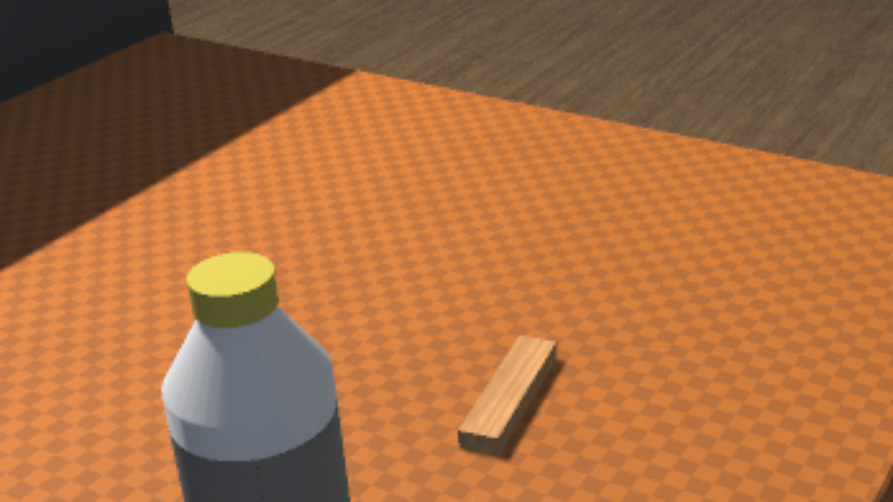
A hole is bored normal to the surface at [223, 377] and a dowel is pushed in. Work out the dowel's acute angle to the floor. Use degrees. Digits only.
32
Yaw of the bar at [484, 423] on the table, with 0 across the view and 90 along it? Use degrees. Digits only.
67
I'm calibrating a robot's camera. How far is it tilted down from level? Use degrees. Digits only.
29
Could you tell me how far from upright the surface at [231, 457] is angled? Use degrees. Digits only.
0
